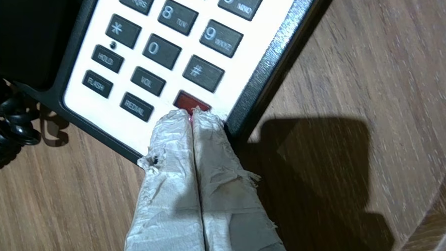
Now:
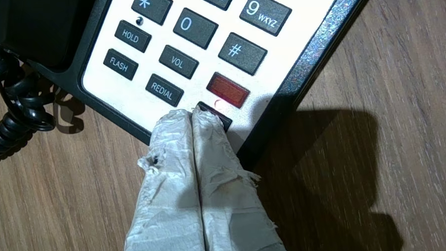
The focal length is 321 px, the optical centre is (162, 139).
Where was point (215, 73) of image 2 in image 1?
[180, 91]
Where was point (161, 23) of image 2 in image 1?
[131, 47]
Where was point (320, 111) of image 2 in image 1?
[281, 121]
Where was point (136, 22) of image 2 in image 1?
[110, 46]
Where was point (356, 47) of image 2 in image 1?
[311, 63]
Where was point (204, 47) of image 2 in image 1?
[170, 68]
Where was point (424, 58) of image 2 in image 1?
[369, 73]
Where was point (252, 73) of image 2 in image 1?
[212, 91]
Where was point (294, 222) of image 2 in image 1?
hidden
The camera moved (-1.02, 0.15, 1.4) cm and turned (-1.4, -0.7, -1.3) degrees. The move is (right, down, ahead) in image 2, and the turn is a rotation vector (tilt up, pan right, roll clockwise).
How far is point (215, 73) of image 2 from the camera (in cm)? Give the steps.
Match in image 1: (180, 91)
Lens distortion: small
Corrected for the turn = (180, 91) rotated by (1.4, 0.7, 1.3) degrees = (185, 83)
Parallax in x = 185 - 215 = -30 px
Pixels from centre = 185 - 162 = 23 px
Depth = (focal length * move right - pixels from centre * move ahead) / parallax = (321 * (-1.02) - 23 * 1.4) / (-30) = (-327.42 - 32.2) / (-30) = -359.62 / (-30) = 12.0 cm
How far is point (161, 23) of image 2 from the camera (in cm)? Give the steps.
Match in image 1: (131, 47)
Lens distortion: small
Corrected for the turn = (131, 47) rotated by (1.4, 0.7, 1.3) degrees = (137, 38)
Parallax in x = 137 - 161 = -24 px
Pixels from centre = 137 - 162 = -25 px
Depth = (focal length * move right - pixels from centre * move ahead) / parallax = (321 * (-1.02) - (-25) * 1.4) / (-24) = (-327.42 - (-35)) / (-24) = -292.42 / (-24) = 12.2 cm
